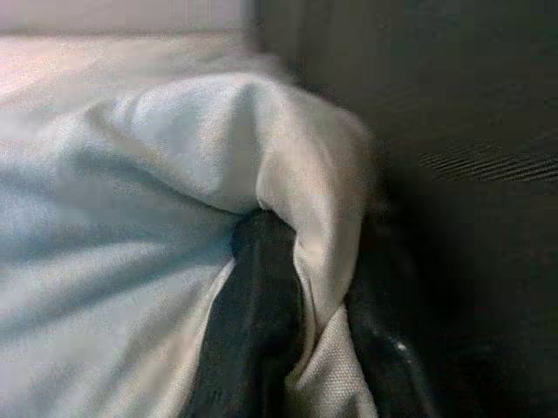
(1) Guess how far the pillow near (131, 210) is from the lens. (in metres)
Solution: 0.088 m.
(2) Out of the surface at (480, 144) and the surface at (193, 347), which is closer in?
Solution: The surface at (193, 347).
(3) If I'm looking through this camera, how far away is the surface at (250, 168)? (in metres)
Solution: 0.077 m.
